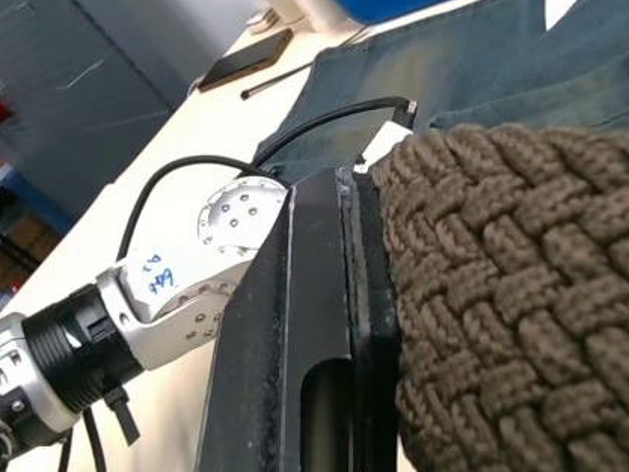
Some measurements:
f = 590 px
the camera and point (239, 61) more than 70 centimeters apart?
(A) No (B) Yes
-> B
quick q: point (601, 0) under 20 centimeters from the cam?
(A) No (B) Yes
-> A
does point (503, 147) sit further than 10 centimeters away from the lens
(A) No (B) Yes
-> A
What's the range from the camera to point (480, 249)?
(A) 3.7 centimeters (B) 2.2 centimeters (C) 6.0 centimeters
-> C
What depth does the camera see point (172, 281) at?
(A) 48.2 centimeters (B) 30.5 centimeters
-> B
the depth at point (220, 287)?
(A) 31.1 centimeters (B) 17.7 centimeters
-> A
